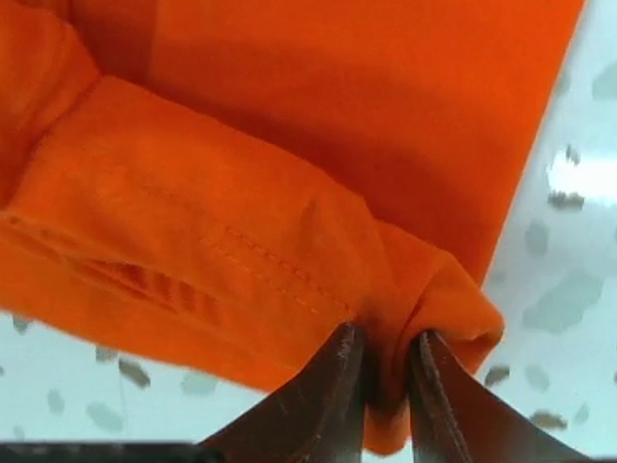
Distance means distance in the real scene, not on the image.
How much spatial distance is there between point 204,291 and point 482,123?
87 mm

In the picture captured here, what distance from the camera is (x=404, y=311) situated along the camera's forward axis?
0.140 metres

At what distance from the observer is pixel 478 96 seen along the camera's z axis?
17.4cm

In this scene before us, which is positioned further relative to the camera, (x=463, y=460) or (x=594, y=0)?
(x=594, y=0)

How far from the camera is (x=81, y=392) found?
0.255m

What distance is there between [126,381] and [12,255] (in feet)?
0.204

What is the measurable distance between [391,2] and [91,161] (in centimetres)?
8.5

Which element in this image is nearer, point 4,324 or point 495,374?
point 495,374

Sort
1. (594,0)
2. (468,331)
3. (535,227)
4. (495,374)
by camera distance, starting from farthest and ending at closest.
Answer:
(495,374), (535,227), (594,0), (468,331)

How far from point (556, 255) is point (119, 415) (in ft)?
0.565

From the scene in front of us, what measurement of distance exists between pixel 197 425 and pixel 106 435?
0.130 feet

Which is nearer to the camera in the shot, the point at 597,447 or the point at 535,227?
the point at 535,227

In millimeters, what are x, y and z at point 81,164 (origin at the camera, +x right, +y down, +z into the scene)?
(-49, -15, 151)

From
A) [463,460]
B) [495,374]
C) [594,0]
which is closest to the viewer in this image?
[463,460]

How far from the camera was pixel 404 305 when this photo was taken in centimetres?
14.0

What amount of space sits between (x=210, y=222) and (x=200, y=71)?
0.058 m

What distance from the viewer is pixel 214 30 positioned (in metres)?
0.185

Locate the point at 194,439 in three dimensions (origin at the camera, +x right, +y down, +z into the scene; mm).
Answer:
(-43, 79, 251)

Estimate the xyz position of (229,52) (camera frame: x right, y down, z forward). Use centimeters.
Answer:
(-2.1, -4.9, 18.6)

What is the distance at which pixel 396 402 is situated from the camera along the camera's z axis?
144 millimetres

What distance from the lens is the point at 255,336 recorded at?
0.556ft

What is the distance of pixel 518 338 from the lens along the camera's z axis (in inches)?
7.99

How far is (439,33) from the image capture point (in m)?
0.171
